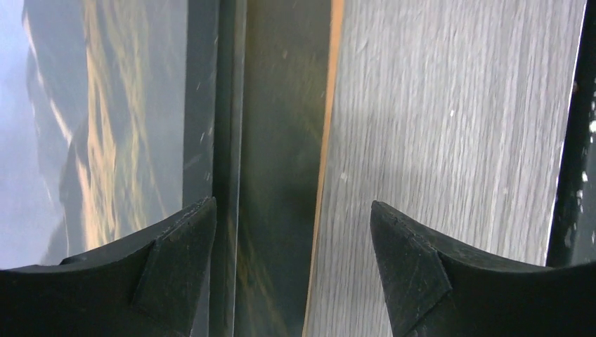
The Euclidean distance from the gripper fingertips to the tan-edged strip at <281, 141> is 6 cm.
